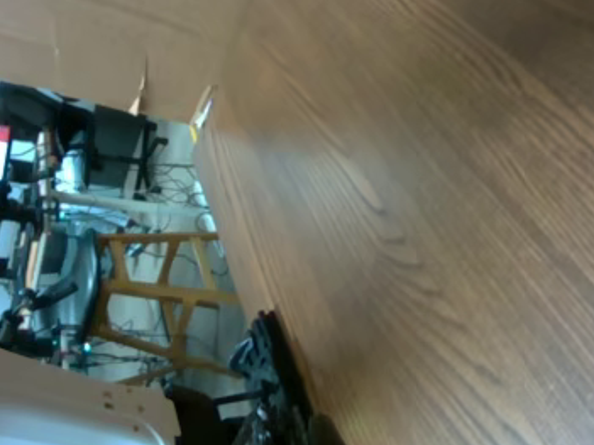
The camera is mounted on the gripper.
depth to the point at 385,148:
0.497 metres
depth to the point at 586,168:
0.330 metres
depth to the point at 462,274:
0.401 metres
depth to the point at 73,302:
1.998 metres
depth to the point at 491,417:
0.364 metres
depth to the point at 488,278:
0.382 metres
